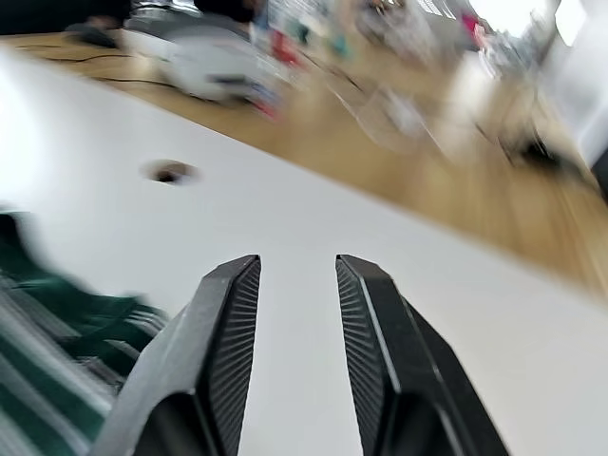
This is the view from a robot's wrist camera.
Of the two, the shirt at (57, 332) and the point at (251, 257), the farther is the shirt at (57, 332).
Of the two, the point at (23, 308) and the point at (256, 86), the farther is the point at (256, 86).
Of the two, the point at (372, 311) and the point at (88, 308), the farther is the point at (88, 308).
